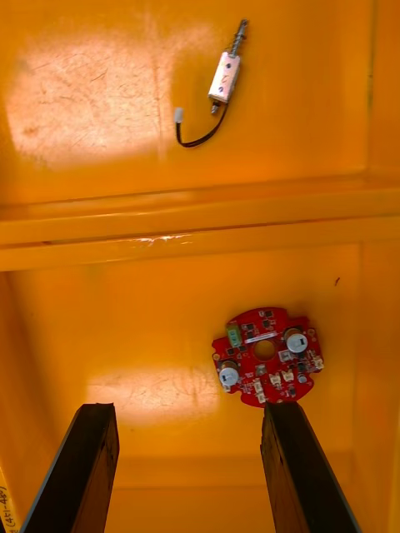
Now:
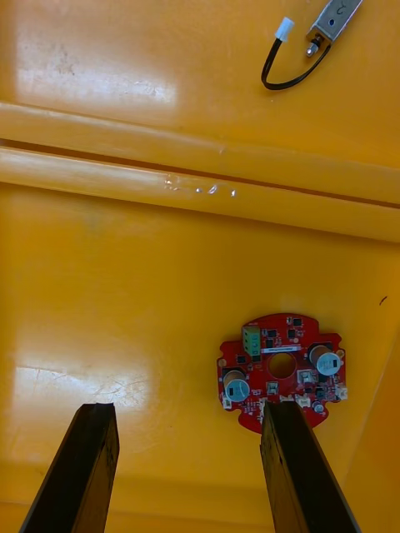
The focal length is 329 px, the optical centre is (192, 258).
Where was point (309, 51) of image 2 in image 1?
[213, 111]
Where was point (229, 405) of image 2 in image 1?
[228, 389]
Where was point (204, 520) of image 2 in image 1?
[242, 484]
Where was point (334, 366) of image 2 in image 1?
[302, 344]
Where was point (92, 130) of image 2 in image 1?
[64, 225]
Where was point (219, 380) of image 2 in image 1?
[217, 370]
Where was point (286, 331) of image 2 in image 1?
[261, 323]
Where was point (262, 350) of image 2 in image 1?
[245, 341]
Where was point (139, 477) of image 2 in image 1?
[180, 457]
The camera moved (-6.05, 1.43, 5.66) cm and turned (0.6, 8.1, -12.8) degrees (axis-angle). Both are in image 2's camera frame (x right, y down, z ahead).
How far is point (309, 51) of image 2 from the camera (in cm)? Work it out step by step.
Match in image 1: (213, 111)
Lens distortion: small
With the camera's turn undone = (213, 111) rotated by (-0.6, -8.1, 12.8) degrees = (198, 119)
Disparity in x = 198 - 309 = -111 px
Pixels from centre = 198 - 192 = 6 px
Depth = (focal length * move right - pixels from centre * move ahead) / disparity = (329 * (-6.05) - 6 * 5.66) / (-111) = (-1990.45 - 33.96) / (-111) = -2024.41 / (-111) = 18.2 cm
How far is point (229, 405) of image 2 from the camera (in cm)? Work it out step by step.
Match in image 1: (228, 389)
Lens distortion: small
With the camera's turn undone = (228, 389) rotated by (-0.6, -8.1, 12.8) degrees = (151, 393)
Disparity in x = 151 - 229 = -78 px
Pixels from centre = 151 - 192 = -41 px
Depth = (focal length * move right - pixels from centre * move ahead) / disparity = (329 * (-6.05) - (-41) * 5.66) / (-78) = (-1990.45 - (-232.06)) / (-78) = -1758.39 / (-78) = 22.5 cm
